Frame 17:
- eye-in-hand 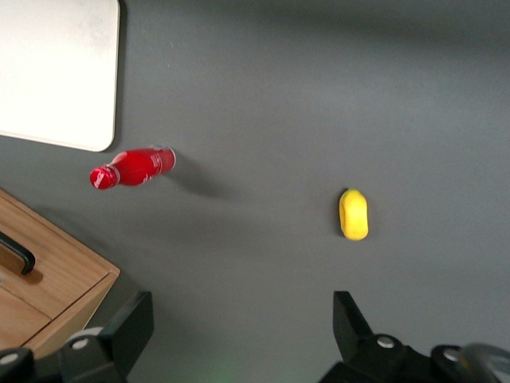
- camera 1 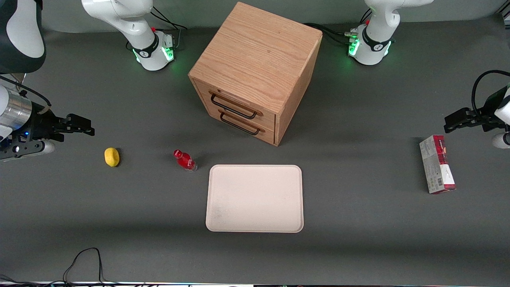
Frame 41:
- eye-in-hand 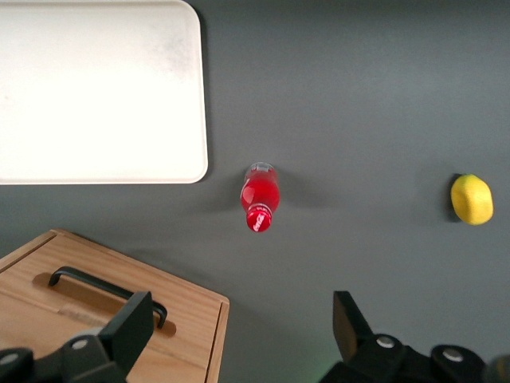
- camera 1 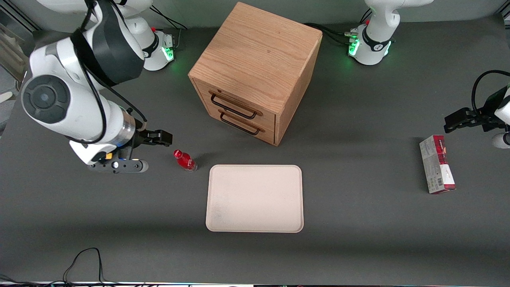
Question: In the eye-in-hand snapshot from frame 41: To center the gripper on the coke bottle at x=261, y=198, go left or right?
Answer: right

